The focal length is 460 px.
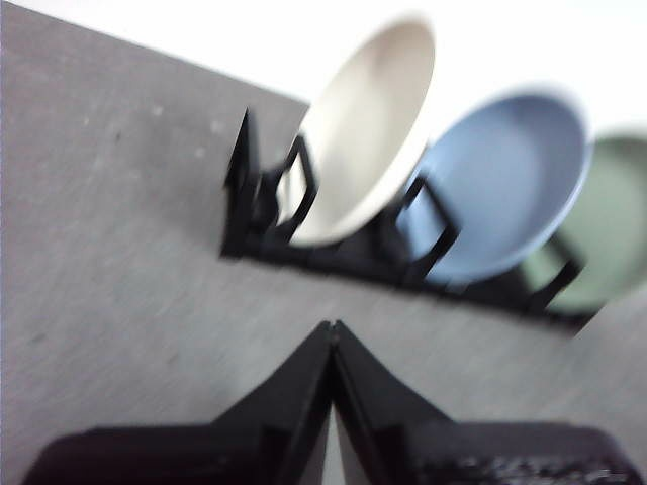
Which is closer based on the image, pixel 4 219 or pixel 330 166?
pixel 4 219

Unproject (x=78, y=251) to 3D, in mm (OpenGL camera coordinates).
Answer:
(-170, -5, -310)

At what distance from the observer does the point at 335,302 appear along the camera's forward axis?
0.378 metres

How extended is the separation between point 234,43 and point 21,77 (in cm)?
29.9

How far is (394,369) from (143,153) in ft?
0.986

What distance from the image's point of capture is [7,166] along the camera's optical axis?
345 millimetres

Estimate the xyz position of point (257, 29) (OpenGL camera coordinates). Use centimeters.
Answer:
(-10.6, 30.6, -66.1)

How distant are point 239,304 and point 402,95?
213 mm

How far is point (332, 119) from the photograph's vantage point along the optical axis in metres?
0.443

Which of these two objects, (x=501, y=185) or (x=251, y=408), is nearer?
(x=251, y=408)

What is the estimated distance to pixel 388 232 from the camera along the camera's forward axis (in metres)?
0.464

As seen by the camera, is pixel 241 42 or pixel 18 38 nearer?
pixel 18 38

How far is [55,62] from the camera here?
0.501 m

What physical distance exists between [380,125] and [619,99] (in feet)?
2.262

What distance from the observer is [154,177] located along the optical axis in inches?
16.14

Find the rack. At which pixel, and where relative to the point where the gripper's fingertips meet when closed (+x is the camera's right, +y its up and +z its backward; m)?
[334, 253], offset (0.003, 0.018, -0.258)

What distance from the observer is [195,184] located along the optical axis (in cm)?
42.7

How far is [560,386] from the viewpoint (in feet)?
1.351

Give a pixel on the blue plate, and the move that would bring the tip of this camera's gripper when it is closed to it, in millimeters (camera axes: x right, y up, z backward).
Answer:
(506, 186), offset (173, 83, -320)
